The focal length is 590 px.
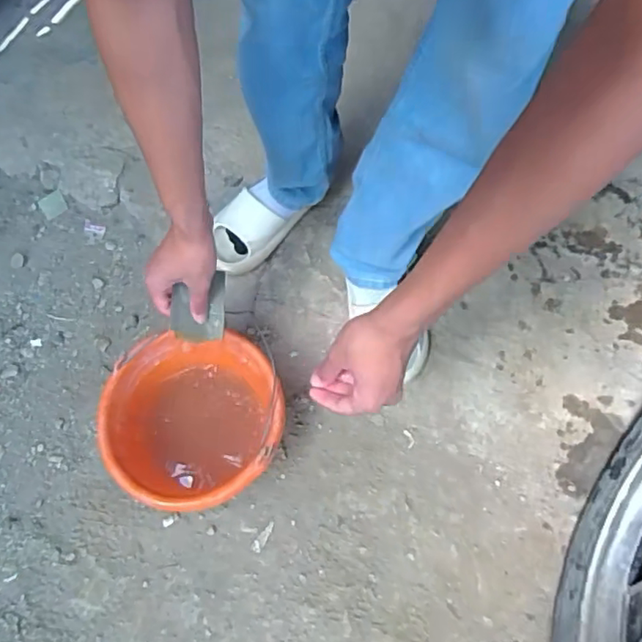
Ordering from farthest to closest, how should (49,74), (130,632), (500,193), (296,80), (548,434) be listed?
(49,74) > (548,434) > (130,632) > (296,80) > (500,193)

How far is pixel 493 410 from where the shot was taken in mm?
922

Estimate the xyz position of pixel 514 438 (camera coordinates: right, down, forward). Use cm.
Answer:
(27.9, 17.3, 91.8)

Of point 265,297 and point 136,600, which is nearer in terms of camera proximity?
point 136,600

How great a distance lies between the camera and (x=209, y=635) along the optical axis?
0.79 m

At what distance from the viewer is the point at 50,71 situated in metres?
1.13

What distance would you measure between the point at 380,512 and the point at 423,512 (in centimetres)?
6.1

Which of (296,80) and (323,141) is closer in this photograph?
(296,80)

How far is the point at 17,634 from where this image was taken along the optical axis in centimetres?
77.5

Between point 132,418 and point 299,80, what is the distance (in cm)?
50.9

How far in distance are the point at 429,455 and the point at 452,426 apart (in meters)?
0.06

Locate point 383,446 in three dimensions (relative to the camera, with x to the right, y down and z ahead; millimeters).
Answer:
(89, 190, 915)

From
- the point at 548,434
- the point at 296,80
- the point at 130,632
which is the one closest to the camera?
the point at 296,80

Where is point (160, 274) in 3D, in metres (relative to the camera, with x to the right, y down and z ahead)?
(-0.183, -0.053, 0.638)

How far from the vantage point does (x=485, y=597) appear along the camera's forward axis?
2.780 ft

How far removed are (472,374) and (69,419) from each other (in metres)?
0.64

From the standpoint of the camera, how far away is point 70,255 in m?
1.02

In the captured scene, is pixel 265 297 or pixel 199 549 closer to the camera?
pixel 199 549

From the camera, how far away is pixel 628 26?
0.28 metres

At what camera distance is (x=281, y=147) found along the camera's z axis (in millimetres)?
772

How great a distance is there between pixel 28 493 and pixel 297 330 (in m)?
0.48

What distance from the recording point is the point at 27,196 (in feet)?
3.40

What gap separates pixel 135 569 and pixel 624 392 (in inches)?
29.80
